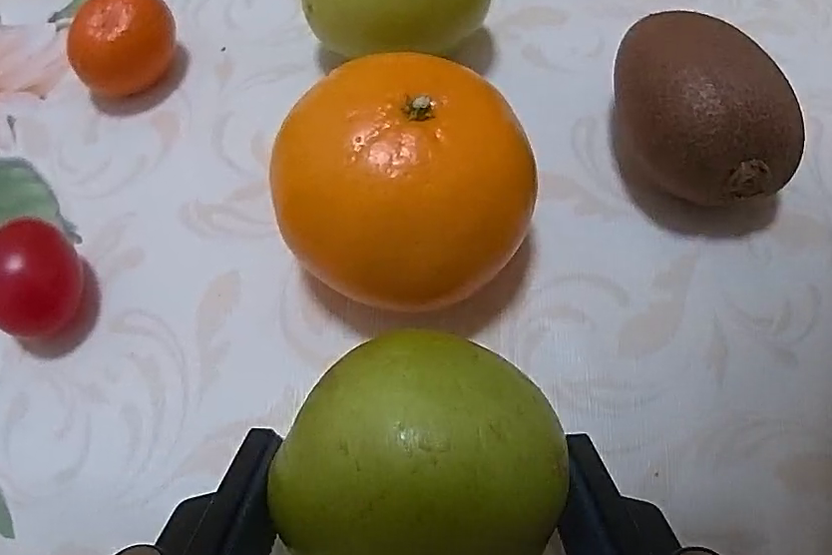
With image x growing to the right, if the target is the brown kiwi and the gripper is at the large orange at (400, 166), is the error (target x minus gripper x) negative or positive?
Positive.

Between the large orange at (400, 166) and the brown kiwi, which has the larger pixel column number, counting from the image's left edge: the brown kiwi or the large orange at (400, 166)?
The brown kiwi.

